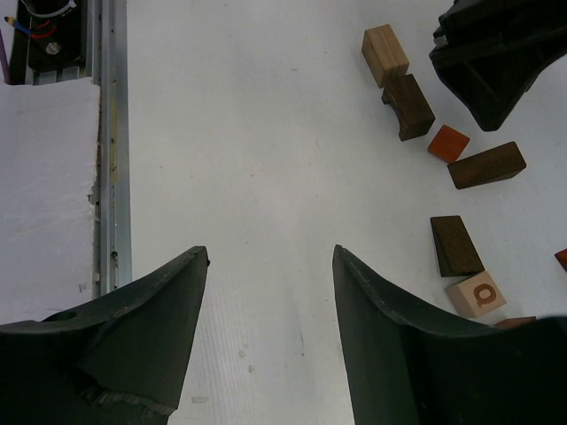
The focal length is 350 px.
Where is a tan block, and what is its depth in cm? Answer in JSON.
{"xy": [477, 296], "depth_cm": 28.8}
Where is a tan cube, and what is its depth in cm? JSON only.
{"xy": [386, 59], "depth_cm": 37.1}
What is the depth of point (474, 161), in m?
0.347
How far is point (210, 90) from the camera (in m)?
0.411
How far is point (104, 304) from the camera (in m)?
0.084
